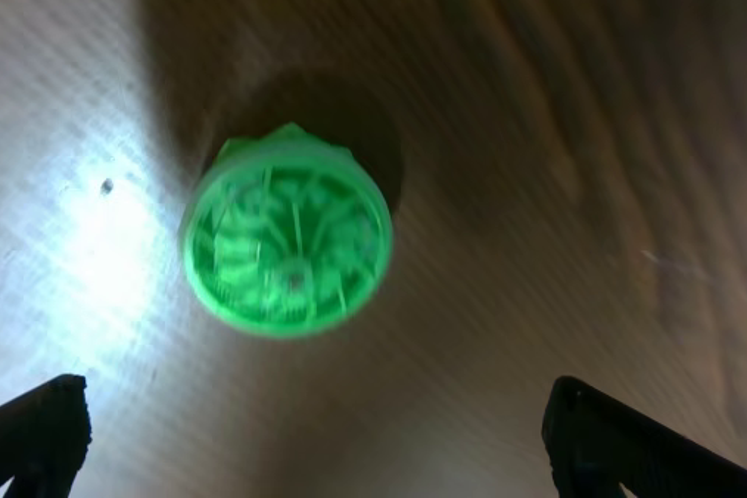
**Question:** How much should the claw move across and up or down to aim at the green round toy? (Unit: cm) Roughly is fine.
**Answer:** Left by 0 cm, then up by 2 cm

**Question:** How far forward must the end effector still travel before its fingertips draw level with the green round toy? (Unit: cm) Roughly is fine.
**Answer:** 3 cm

